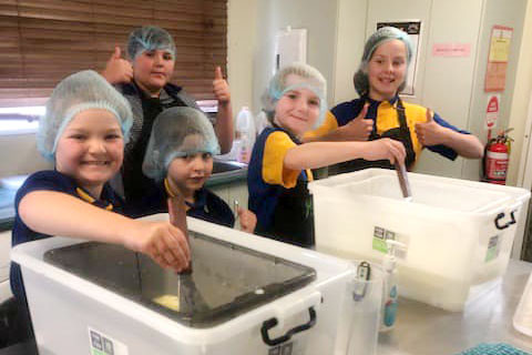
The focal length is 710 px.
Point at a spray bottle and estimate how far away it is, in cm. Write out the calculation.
Pixel: (389, 286)
Edges: (386, 331), (392, 240)
Size in the image = √((392 − 386)² + (331 − 240)²) = 91 px
Actual size ≈ 21.1 cm
Depth = focal length × actual size ÷ size in the image = 710 × 21.1 ÷ 91 = 164.6 cm
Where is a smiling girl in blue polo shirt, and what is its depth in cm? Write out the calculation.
Pixel: (294, 156)
Edges: (278, 239), (316, 70)
Size in the image = √((316 − 278)² + (239 − 70)²) = 173 px
Actual size ≈ 52.7 cm
Depth = focal length × actual size ÷ size in the image = 710 × 52.7 ÷ 173 = 216.3 cm
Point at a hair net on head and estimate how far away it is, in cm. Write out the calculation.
Pixel: (78, 102)
Edges: (39, 128), (115, 90)
Size in the image = √((115 − 39)² + (128 − 90)²) = 85 px
Actual size ≈ 20.0 cm
Depth = focal length × actual size ÷ size in the image = 710 × 20.0 ÷ 85 = 167.1 cm
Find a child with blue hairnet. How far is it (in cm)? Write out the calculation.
Pixel: (83, 180)
Edges: (30, 335), (72, 75)
Size in the image = √((72 − 30)² + (335 − 75)²) = 263 px
Actual size ≈ 60.1 cm
Depth = focal length × actual size ÷ size in the image = 710 × 60.1 ÷ 263 = 162.2 cm
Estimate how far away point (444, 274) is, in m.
1.679
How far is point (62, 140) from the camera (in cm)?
162.2
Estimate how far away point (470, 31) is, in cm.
296.0
